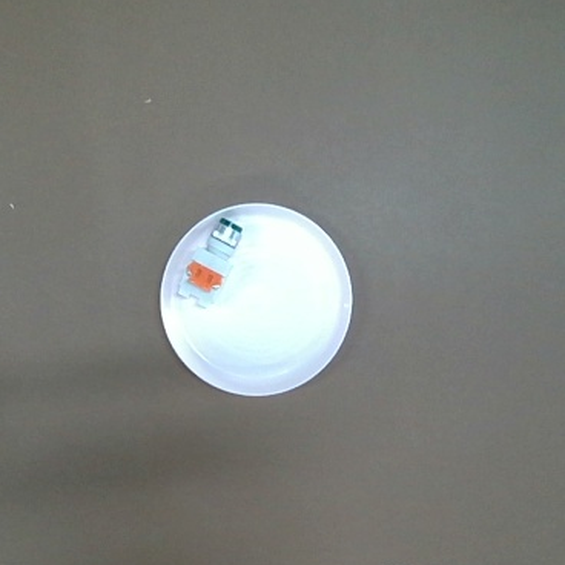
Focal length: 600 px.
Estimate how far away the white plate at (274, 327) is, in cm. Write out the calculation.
Physical size: about 18.3 cm
Edges: (255, 204), (255, 395)
Apparent size = 395 - 204 = 191 px
Depth = focal length * physical size / apparent size = 600 * 18.3 / 191 = 57.5 cm
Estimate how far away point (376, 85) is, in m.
0.558
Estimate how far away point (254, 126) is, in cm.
56.6
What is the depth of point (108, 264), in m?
0.587
